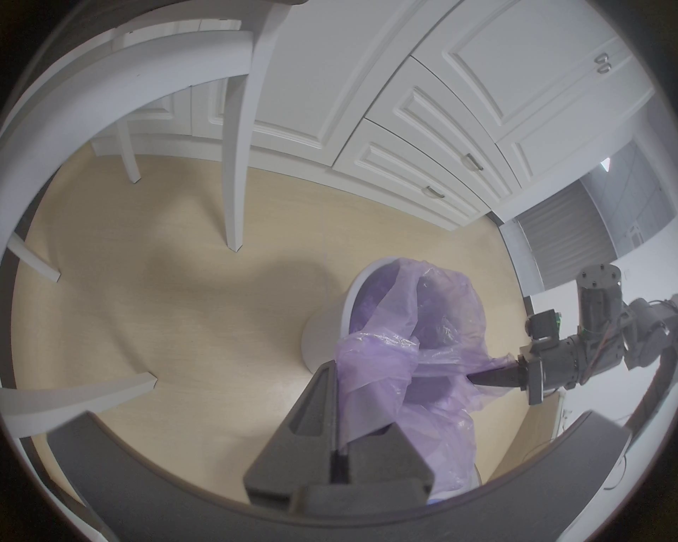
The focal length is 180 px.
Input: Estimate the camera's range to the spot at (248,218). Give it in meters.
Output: 0.422 m
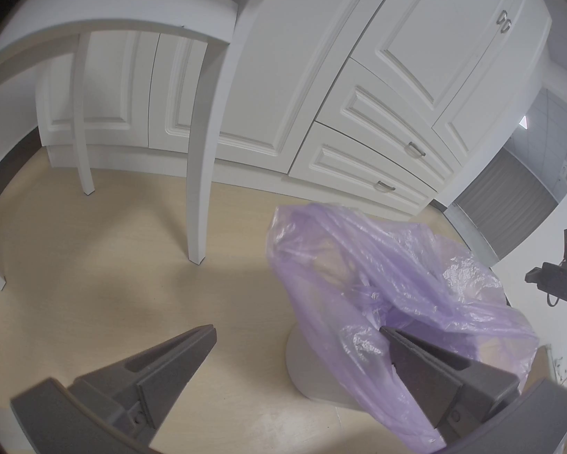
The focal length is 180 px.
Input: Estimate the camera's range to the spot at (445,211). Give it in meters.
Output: 2.034 m
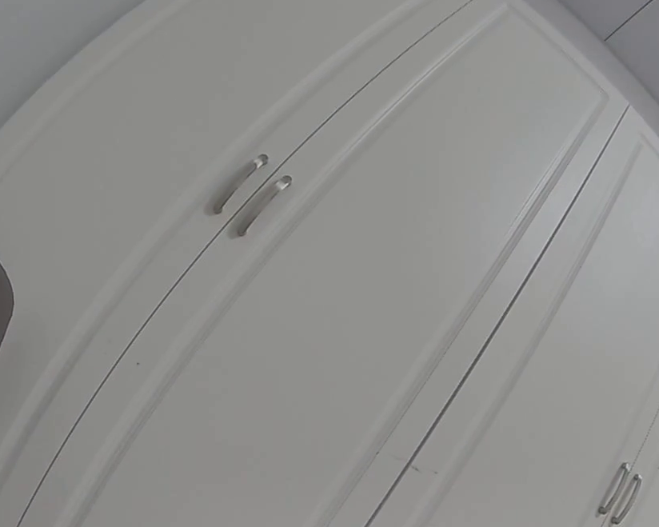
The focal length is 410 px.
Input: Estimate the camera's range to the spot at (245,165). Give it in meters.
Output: 0.602 m
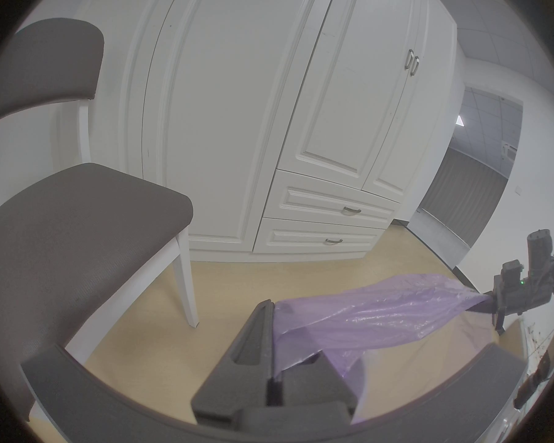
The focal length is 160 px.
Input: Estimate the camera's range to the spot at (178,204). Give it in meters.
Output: 0.199 m
